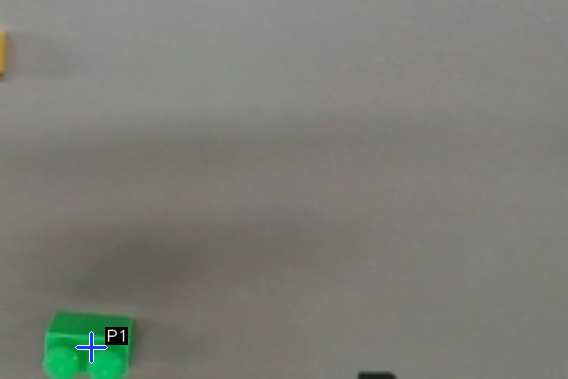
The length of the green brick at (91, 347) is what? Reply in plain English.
66 millimeters or so.
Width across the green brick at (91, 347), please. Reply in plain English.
roughly 47 millimeters
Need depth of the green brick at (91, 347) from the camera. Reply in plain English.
I'd estimate 558 millimeters.
